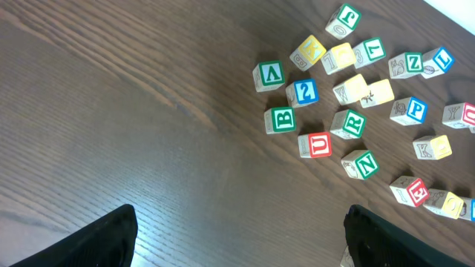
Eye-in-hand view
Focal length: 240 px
If someone slid the wooden block at <410, 190> farther out on the gripper's same side, would it move right or left as seen by the camera?
A. left
B. right
B. right
Would a line sliding down from the top of the photo reach the wooden block at <410, 190> before the cube at <438, 58>?
A. yes
B. no
B. no
In top-left-origin pixel coordinates, would checking whether the y of the wooden block at <410, 190> is below the y of the cube at <438, 58> numerically return true?
A. yes
B. no
B. no
